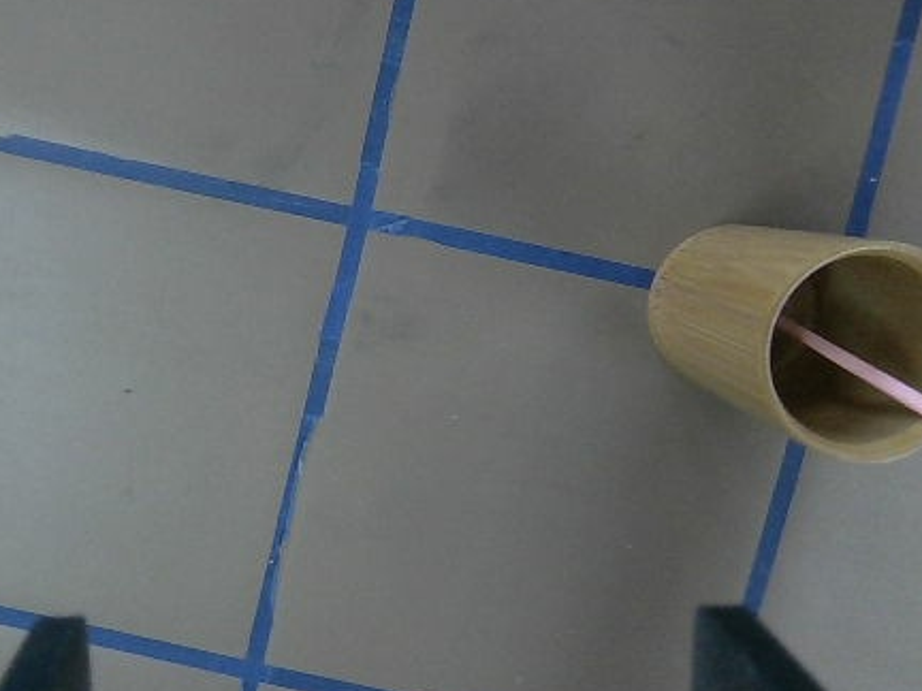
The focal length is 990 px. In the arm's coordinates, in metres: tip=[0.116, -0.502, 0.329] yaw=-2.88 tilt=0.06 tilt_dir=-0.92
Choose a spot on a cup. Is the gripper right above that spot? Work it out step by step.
Cup: at (878, 297)
Where the gripper would land: (354, 366)
Offset right in the image ≈ 0.218 m
Offset up in the image ≈ 0.036 m
Image right, in the arm's axes = (cos(yaw), sin(yaw)) = (cos(-2.88), sin(-2.88)) = (-0.966, -0.259)
Image up, in the arm's axes = (-sin(yaw), cos(yaw)) = (0.259, -0.966)
Move = offset right * image right + offset up * image up = 0.218 * (-0.966, -0.259) + 0.036 * (0.259, -0.966) = (-0.201, -0.091) m
New position = tip + move = (0.116, -0.502) + (-0.201, -0.091) = (-0.085, -0.593) m
Length of the move = sqrt((-0.201)^2 + (-0.091)^2) = 0.221 m
Lined up (within 0.02 m)? 0.221 >= 0.02, so no
